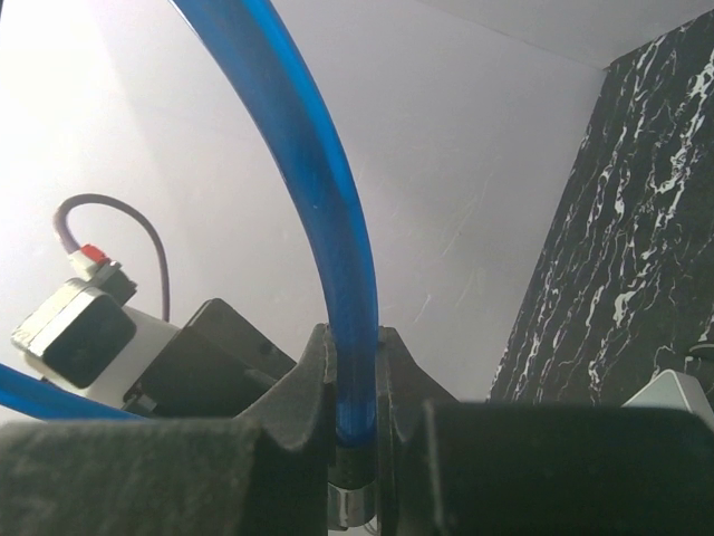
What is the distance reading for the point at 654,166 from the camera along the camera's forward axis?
0.55 m

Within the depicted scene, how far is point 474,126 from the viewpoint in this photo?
0.80 metres

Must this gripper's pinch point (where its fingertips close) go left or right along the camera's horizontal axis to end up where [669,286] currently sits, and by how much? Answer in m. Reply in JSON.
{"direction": "right", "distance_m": 0.310}

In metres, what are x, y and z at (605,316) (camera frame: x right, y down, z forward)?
(0.288, 0.056, 0.550)

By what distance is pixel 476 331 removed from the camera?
850 mm

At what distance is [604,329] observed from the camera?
545 mm

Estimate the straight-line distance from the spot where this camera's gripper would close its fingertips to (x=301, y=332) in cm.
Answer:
71.0

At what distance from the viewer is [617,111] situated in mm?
671

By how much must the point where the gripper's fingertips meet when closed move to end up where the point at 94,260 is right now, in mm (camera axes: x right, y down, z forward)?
(-131, -23, 101)

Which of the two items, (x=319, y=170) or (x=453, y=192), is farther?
(x=453, y=192)

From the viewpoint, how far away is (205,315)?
266 millimetres

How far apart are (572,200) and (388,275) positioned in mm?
315

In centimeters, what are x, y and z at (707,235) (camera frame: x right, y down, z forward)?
(32.4, -3.0, 43.4)

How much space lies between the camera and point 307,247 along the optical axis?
828 mm

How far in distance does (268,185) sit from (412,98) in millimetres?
278

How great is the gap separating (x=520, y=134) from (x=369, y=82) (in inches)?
10.48

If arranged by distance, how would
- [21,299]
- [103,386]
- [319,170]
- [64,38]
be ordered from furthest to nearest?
[21,299] → [64,38] → [103,386] → [319,170]

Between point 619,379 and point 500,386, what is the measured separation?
0.960 ft

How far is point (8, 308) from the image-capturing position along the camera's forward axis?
2.744 feet

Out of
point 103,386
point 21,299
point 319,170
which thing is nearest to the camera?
point 319,170

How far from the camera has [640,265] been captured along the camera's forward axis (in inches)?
20.32

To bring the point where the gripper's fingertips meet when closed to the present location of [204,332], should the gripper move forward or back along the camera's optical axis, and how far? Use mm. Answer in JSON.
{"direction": "forward", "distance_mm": 115}

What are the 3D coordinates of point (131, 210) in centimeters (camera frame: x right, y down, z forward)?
(-37.4, -9.5, 80.8)

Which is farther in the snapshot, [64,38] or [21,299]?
[21,299]

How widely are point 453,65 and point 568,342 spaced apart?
1.565 feet

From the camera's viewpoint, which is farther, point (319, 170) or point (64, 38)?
point (64, 38)

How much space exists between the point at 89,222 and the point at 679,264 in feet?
2.77
